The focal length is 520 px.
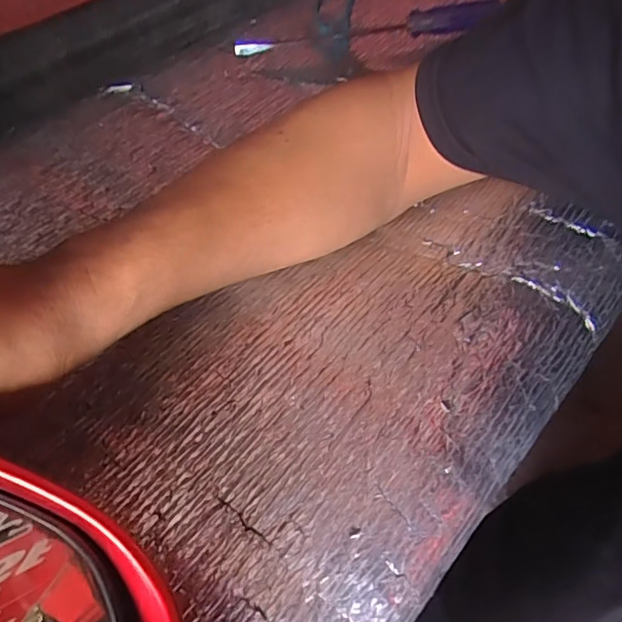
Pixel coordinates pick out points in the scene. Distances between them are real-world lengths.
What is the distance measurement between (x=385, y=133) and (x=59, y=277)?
195mm

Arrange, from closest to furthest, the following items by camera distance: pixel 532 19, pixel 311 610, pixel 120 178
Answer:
1. pixel 311 610
2. pixel 532 19
3. pixel 120 178

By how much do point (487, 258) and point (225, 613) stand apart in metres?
0.236

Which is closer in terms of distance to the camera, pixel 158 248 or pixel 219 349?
pixel 158 248

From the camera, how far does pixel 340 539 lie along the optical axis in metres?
0.223

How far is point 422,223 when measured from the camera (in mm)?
358

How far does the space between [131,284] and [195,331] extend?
7.9cm

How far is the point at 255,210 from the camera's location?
0.275 meters

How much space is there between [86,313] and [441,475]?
0.176 metres

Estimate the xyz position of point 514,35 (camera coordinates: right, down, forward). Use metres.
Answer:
(0.101, -0.137, 0.263)

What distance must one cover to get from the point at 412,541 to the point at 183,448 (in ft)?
0.403

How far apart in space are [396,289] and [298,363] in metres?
0.077

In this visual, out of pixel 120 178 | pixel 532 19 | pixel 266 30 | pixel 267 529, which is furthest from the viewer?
pixel 266 30

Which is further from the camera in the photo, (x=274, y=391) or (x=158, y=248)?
(x=274, y=391)

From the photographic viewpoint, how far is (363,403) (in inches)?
10.41

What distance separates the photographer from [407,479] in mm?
234

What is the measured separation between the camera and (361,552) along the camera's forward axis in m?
0.220

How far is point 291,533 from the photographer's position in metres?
0.228

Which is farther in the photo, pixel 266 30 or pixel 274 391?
pixel 266 30

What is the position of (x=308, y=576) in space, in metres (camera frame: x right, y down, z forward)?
(-0.001, 0.114, 0.217)

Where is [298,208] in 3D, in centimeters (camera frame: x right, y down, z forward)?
(-0.7, -5.6, 28.7)

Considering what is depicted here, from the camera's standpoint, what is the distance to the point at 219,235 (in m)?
0.264

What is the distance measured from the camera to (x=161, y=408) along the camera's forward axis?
28.0cm
